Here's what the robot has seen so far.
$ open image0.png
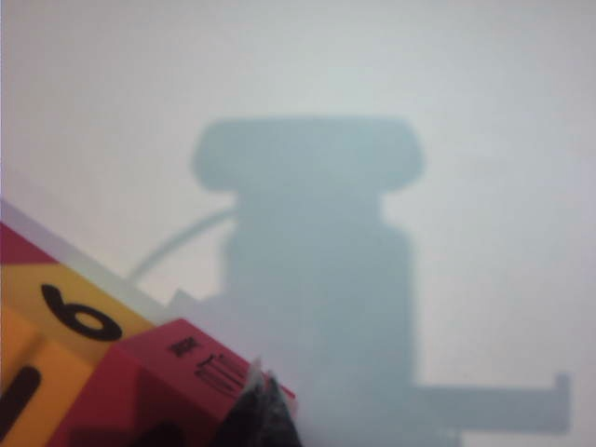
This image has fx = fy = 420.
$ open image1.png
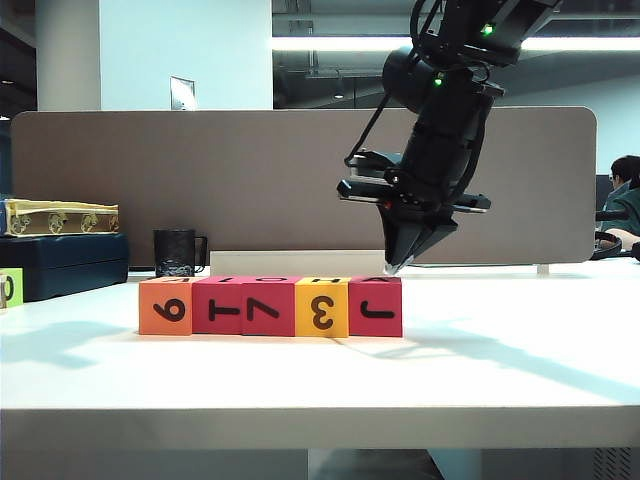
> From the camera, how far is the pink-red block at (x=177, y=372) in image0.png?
It's roughly 11.2 centimetres from the lens.
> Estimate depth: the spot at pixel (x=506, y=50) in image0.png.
15.7 centimetres from the camera.
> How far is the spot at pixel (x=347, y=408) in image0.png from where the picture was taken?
Close to 15.0 centimetres.
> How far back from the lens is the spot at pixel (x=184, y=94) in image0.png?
About 16.4 centimetres.
